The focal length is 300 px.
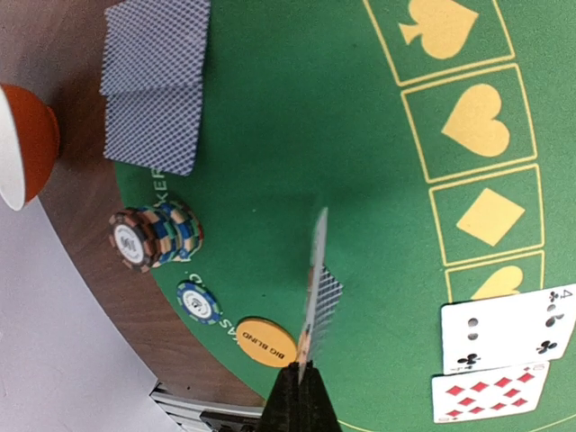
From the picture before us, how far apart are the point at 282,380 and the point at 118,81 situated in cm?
19.1

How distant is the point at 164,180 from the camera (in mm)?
181

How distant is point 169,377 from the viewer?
32.1cm

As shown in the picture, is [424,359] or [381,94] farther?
[424,359]

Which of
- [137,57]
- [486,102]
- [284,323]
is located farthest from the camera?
[284,323]

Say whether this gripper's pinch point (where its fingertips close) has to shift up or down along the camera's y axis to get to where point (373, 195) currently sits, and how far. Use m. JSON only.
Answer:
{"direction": "up", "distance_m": 0.066}

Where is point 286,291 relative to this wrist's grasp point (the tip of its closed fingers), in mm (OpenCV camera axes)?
(-7, -12, 90)

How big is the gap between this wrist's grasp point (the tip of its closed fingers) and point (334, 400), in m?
0.155

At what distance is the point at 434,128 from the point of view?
0.384 feet

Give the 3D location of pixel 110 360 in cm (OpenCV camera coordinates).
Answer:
(-25.5, 18.5, 33.3)

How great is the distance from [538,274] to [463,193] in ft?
0.214

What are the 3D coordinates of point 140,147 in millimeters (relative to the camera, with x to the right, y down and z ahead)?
(-98, -49, 169)

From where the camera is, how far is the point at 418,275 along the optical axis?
14.9cm

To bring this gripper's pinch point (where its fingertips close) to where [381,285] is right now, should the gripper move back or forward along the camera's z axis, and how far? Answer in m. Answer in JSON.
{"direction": "forward", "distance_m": 0.065}

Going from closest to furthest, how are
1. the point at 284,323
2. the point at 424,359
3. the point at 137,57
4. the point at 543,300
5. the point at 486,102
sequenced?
the point at 486,102, the point at 543,300, the point at 137,57, the point at 424,359, the point at 284,323

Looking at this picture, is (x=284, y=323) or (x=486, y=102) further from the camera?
(x=284, y=323)

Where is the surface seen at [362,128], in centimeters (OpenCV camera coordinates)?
(2.9, -4.3, 12.8)

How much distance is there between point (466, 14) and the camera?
9.1cm

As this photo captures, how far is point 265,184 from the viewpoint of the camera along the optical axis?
0.515 ft

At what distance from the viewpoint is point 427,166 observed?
0.125 m

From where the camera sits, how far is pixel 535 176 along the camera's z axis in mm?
107

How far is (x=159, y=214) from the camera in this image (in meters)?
0.169

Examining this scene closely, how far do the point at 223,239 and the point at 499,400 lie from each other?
0.748 feet

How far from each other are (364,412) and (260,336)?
0.362ft

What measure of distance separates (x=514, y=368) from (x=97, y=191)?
0.343 meters

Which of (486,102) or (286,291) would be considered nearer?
(486,102)

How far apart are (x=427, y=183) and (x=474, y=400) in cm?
16.5
